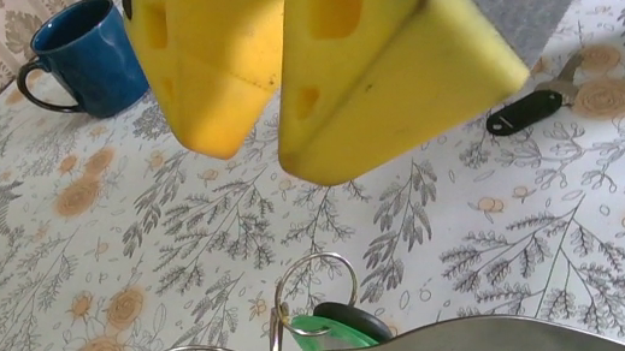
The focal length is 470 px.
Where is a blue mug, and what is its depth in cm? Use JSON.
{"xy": [83, 46], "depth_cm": 41.2}
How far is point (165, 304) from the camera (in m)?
0.306
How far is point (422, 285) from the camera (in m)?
0.255
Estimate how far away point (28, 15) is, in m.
0.646
